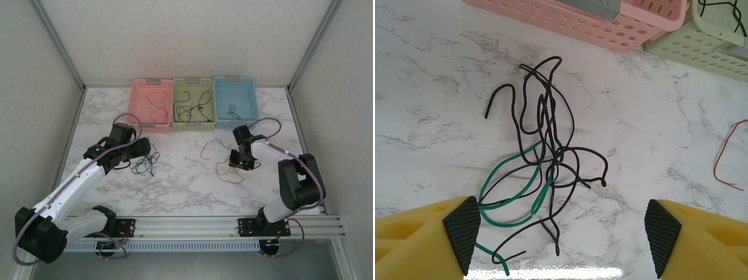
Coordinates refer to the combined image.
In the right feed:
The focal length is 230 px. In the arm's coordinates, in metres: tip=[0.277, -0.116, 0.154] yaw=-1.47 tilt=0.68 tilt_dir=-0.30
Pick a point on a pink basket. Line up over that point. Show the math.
Pink basket: pixel (567, 20)
Where the gripper would land: (520, 183)
Gap right in the picture ≈ 0.035 m
Gap up in the picture ≈ 0.159 m
Picture right, in the arm's axes = (cos(yaw), sin(yaw)) = (cos(-1.47), sin(-1.47)) = (0.101, -0.995)
Picture up, in the arm's axes = (-sin(yaw), cos(yaw)) = (0.995, 0.101)
Move = gap right × picture right + gap up × picture up = 0.035 × (0.101, -0.995) + 0.159 × (0.995, 0.101) = (0.162, -0.019) m
Goal = tip + move = (0.277, -0.116) + (0.162, -0.019) = (0.439, -0.135) m
Distance to move = √(0.162² + (-0.019)²) = 0.163 m
Lined up to begin with (within 0.02 m)? 0.163 ≥ 0.02, so no
